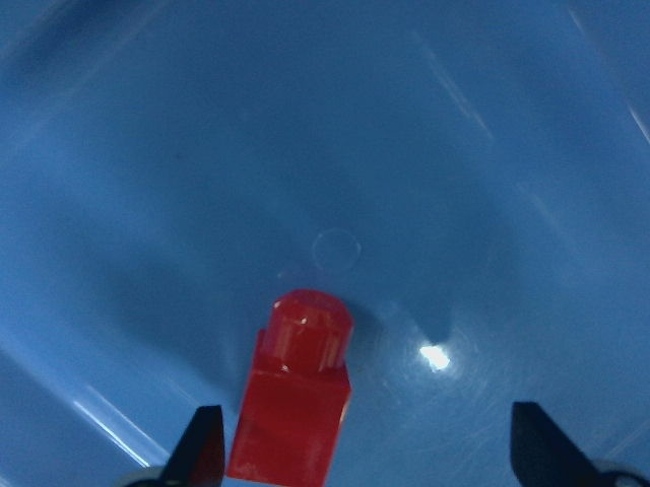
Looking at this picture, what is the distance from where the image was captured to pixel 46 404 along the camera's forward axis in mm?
160

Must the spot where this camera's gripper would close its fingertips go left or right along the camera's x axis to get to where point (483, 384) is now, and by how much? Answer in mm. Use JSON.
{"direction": "right", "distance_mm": 46}

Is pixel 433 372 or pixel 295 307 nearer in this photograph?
pixel 295 307

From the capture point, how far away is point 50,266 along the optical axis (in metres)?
0.154

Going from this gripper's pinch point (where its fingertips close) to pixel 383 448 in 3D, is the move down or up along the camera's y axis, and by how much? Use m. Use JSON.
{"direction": "down", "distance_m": 0.021}

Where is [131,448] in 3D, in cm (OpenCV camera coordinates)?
(-7.1, 7.4, 17.1)

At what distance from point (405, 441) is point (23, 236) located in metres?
0.153

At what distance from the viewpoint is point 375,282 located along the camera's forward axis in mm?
165

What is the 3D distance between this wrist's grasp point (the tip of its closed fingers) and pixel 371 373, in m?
0.017

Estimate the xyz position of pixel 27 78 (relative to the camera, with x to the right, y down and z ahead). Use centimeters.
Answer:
(-9.0, -5.0, 14.1)

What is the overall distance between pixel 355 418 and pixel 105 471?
9.0cm

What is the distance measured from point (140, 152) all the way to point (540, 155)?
13.1 cm

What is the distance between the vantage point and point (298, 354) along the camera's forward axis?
143 millimetres

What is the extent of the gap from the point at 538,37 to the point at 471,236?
67 millimetres

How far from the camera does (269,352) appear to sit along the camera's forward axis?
14.5cm

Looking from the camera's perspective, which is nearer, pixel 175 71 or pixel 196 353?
pixel 175 71

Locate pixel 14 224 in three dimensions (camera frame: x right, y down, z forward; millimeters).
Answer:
(-100, -7, 150)

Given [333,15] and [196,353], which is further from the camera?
[196,353]

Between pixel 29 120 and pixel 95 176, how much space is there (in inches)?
0.97

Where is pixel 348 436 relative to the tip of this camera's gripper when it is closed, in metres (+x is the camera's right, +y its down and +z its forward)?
(-0.004, 0.015, 0.018)

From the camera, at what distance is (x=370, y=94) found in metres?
0.150

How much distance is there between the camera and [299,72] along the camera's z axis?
5.77 inches

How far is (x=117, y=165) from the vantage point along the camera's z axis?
0.149 metres

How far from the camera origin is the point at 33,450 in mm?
151

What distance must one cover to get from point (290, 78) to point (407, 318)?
0.297 feet
